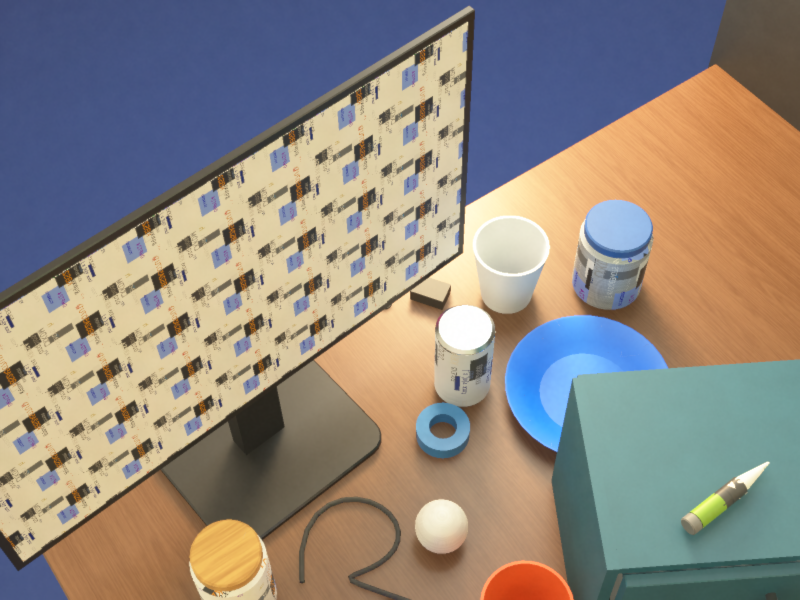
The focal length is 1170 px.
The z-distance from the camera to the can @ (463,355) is 4ft.
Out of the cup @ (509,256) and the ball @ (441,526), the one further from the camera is the cup.
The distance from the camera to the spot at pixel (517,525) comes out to 4ft.
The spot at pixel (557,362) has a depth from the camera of 5ft.
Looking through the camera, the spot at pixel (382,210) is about 4ft away.
